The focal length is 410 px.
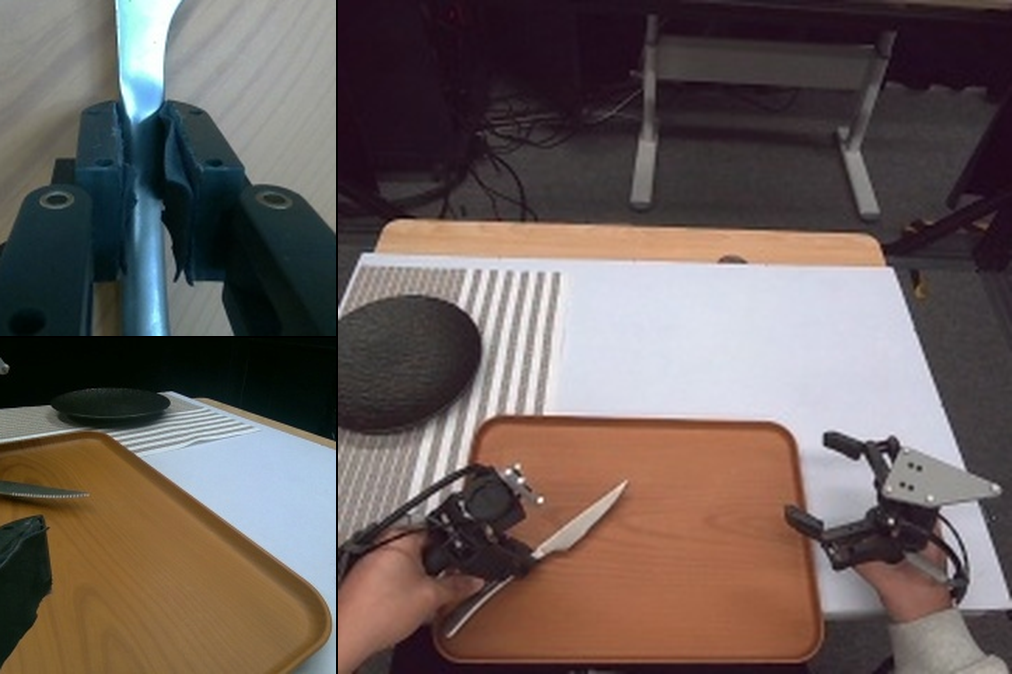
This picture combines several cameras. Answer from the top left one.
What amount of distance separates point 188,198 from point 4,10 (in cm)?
6.6

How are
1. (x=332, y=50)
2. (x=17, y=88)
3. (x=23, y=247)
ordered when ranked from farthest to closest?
(x=332, y=50) → (x=17, y=88) → (x=23, y=247)

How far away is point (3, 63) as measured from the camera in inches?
3.88

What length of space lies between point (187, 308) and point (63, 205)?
66 mm

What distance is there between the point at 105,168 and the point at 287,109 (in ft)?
0.233

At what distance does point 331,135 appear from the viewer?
132 millimetres

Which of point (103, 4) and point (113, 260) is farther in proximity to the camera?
point (103, 4)

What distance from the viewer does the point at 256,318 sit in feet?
0.239

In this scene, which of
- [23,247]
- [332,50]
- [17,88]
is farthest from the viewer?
[332,50]

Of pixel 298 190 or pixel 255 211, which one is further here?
pixel 298 190

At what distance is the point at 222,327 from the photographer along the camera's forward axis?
0.126 metres

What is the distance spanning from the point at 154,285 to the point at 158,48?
5.7cm

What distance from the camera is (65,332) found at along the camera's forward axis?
4.9 centimetres

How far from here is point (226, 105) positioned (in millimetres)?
120

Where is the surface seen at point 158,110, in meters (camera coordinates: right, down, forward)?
(-0.003, -0.014, 0.099)

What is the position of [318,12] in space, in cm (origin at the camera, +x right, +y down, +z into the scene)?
(4.4, -4.6, 12.7)

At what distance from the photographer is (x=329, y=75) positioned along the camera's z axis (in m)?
0.130

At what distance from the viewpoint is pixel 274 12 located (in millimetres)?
122

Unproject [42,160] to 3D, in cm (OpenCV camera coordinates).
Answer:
(-3.3, -0.2, 10.4)

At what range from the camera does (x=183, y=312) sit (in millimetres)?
121

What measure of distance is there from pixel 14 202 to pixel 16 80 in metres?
0.031

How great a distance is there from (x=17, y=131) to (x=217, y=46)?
6.0 centimetres

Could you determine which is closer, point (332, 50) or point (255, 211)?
point (255, 211)
